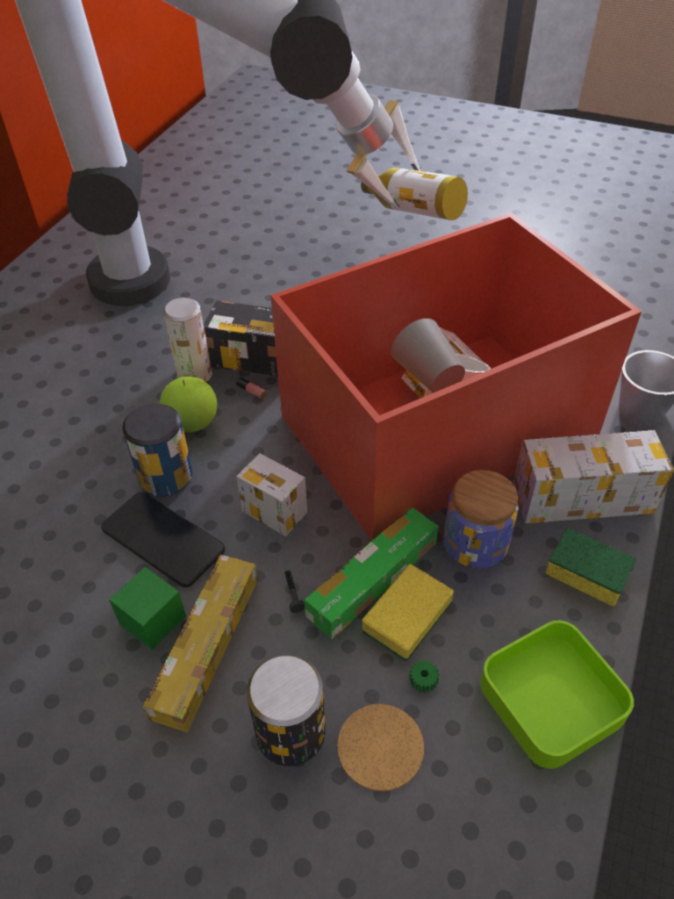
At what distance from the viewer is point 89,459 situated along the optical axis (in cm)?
111.3

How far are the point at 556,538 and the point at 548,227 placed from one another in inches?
28.52

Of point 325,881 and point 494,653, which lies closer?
point 325,881

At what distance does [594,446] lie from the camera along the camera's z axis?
0.997 metres

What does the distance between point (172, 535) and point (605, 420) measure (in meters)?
0.636

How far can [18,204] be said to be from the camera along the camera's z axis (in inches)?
64.30

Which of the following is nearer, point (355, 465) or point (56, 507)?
point (355, 465)

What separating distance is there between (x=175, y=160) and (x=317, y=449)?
921 millimetres

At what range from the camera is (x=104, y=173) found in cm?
117.9

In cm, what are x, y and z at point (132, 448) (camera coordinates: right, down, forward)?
(-25.8, -0.2, 99.9)

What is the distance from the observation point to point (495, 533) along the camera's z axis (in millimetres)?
923

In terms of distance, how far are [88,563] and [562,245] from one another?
1.001 m

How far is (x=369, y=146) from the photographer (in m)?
1.181

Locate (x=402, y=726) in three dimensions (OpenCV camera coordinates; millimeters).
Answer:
(70, 296, 845)

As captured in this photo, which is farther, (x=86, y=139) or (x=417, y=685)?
(x=86, y=139)

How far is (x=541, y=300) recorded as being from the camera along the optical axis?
3.688 feet

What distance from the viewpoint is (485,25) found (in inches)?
134.02
